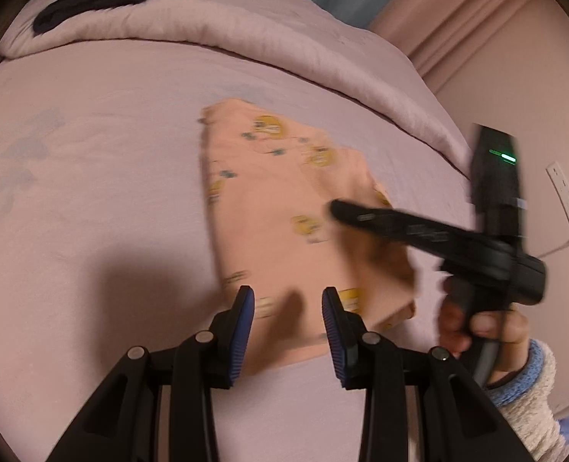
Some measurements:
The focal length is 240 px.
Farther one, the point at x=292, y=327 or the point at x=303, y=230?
the point at x=303, y=230
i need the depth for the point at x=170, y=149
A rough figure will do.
17 centimetres
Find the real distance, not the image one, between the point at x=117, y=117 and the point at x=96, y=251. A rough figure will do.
13 centimetres
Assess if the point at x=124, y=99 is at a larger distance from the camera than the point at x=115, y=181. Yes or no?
yes
